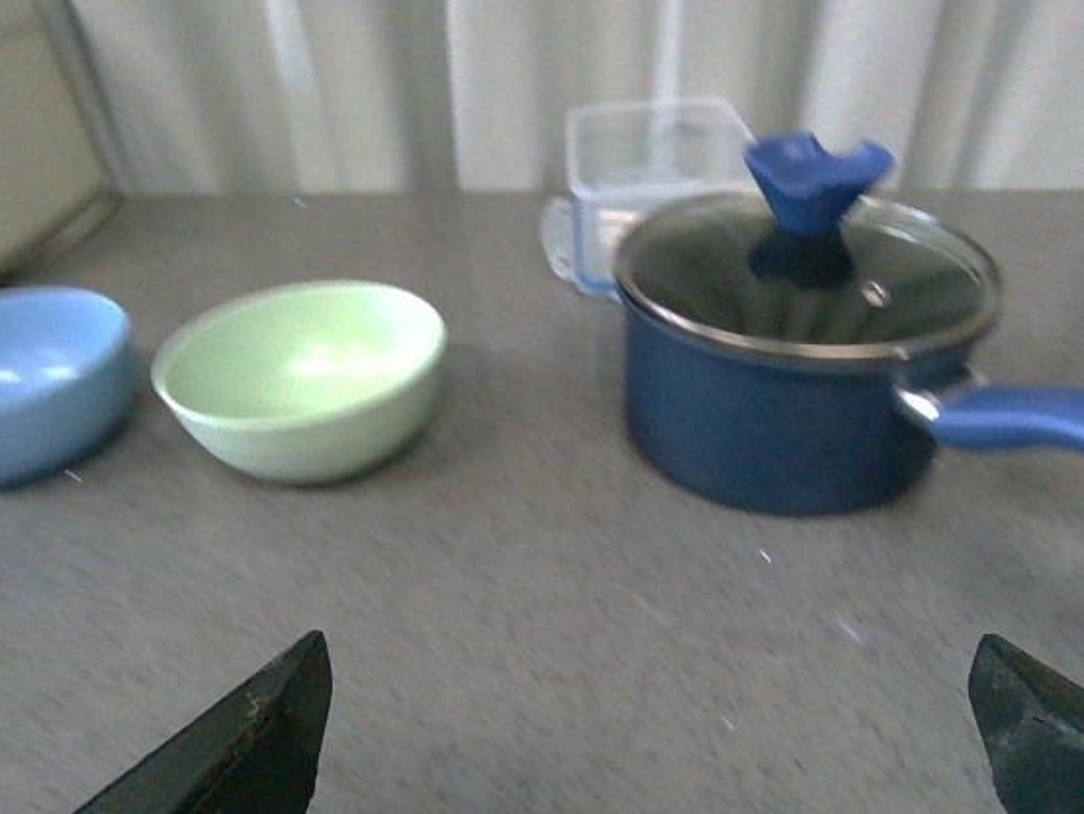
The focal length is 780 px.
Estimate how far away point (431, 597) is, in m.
0.36
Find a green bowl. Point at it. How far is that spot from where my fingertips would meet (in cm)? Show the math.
Where the fingertips would meet: pixel (631, 654), depth ≈ 10.0 cm
Green bowl: pixel (302, 376), depth ≈ 46.9 cm
Forward = object depth - fingertip depth = 46.9 - 10.0 = 36.9 cm
Right of the fingertips ≈ -16.9 cm
Down from the fingertips ≈ -8.4 cm
Total distance = sqrt(forward^2 + right^2 + down^2) = sqrt(36.9^2 + (-16.9)^2 + (-8.4)^2) = 41.4 cm
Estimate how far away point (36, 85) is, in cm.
64.4
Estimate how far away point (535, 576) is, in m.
0.37
